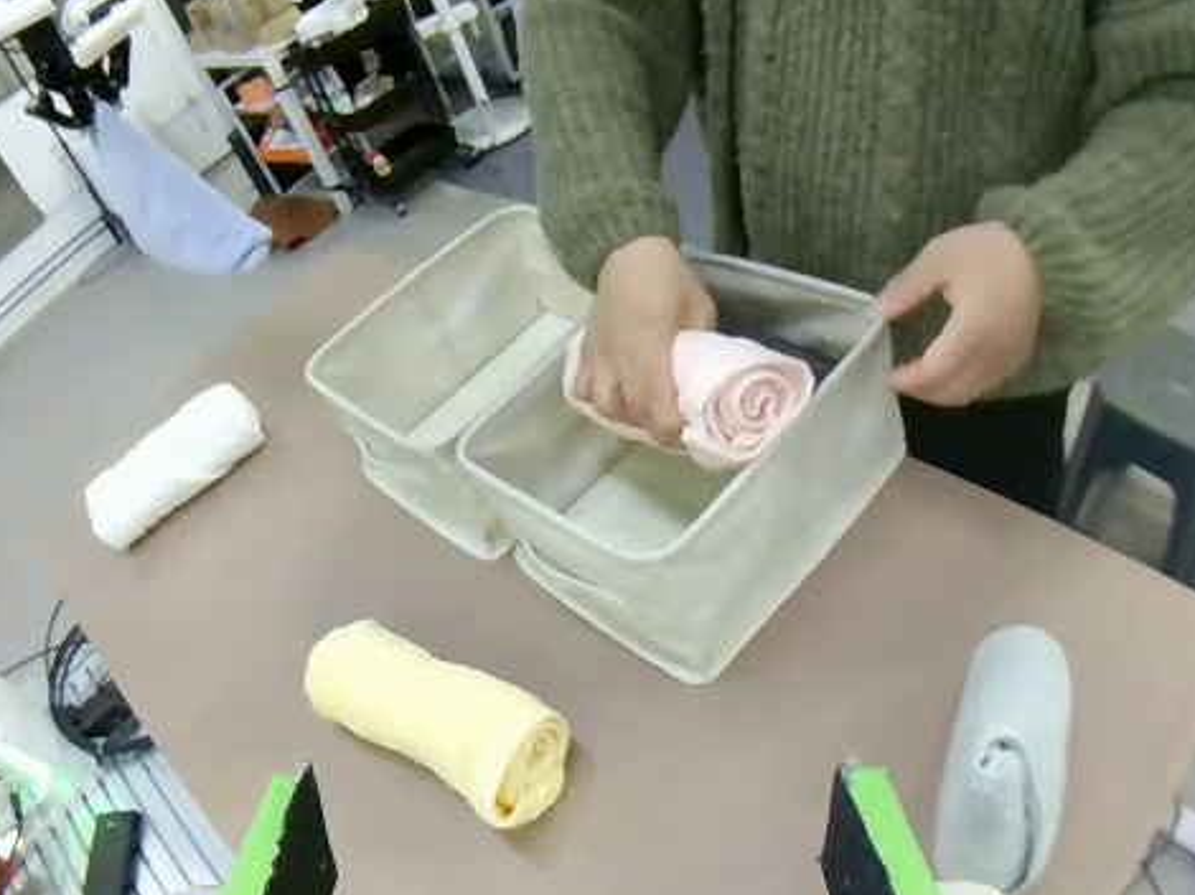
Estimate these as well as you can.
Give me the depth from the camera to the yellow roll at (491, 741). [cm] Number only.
57.7

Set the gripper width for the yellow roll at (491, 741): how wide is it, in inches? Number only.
2.9

